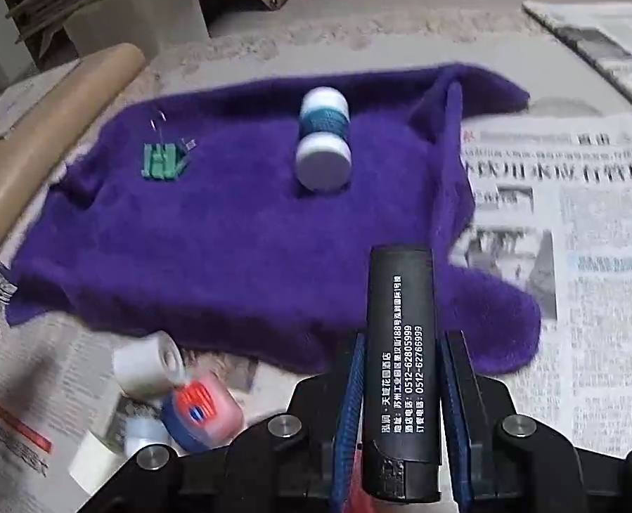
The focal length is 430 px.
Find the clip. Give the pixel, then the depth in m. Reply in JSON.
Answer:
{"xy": [161, 160], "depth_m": 0.349}

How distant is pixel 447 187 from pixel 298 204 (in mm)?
105

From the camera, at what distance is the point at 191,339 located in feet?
0.755

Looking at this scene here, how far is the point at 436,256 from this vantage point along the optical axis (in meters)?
0.188

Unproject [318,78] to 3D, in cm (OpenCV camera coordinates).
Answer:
(-0.2, -14.1, 32.5)

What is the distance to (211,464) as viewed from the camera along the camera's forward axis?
0.074m

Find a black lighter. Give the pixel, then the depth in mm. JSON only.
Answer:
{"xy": [398, 359], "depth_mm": 105}

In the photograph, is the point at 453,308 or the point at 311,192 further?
the point at 311,192

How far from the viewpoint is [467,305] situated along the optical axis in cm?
17.6

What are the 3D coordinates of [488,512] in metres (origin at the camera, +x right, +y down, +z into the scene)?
(0.028, 0.045, 0.061)

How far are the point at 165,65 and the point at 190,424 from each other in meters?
0.534

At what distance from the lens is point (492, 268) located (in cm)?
21.9

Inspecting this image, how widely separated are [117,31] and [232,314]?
1623 millimetres

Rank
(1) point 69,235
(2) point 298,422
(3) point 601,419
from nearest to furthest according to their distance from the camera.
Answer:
(2) point 298,422 → (3) point 601,419 → (1) point 69,235

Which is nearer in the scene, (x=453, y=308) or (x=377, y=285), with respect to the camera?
(x=377, y=285)

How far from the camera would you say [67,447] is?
221 mm

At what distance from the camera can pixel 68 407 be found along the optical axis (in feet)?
0.787

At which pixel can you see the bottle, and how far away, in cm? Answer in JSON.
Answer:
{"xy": [324, 148], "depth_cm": 25.9}

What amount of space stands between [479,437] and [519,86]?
298 mm

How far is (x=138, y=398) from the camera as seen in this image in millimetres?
222
